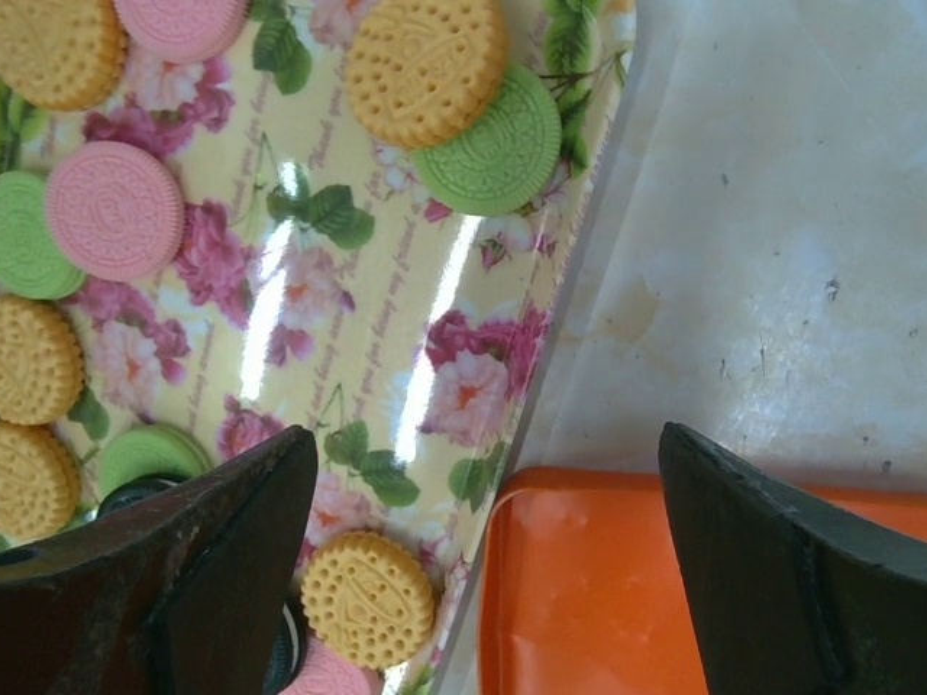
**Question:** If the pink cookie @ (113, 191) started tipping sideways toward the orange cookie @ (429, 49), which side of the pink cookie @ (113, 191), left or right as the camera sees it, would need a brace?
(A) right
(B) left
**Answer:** A

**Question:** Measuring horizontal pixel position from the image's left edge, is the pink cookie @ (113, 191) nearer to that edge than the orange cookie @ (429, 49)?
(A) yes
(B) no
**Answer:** A

